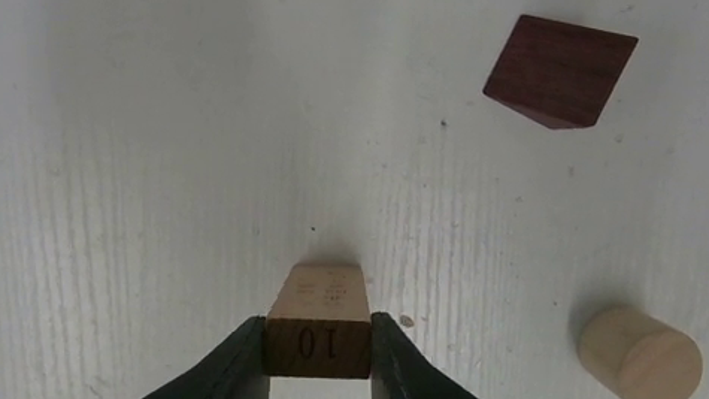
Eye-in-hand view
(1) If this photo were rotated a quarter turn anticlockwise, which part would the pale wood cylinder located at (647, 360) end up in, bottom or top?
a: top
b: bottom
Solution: a
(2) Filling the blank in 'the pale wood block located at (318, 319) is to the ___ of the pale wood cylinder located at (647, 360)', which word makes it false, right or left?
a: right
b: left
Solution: a
